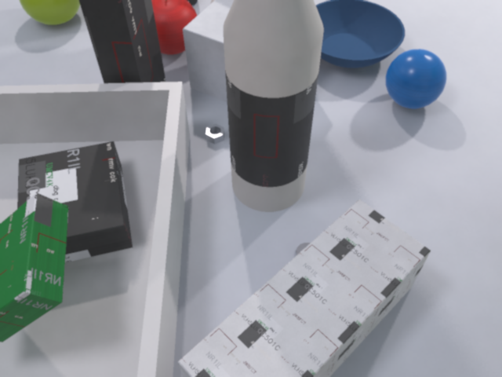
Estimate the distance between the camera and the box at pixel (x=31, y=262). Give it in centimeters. I'd estimate 34.6 cm.
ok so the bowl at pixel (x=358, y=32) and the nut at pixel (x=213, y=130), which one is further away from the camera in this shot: Probably the bowl.
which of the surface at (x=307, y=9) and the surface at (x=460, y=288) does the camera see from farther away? The surface at (x=460, y=288) lies farther out.
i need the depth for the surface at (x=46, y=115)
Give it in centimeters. The camera is 52.7 cm from the surface at (x=46, y=115).
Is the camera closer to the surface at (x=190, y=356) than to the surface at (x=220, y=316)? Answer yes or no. Yes.
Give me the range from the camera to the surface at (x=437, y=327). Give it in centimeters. 42.7 cm.
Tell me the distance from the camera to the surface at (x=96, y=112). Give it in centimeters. I'd say 52.6 cm.
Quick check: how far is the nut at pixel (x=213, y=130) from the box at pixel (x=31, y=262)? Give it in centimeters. Just about 27.3 cm.
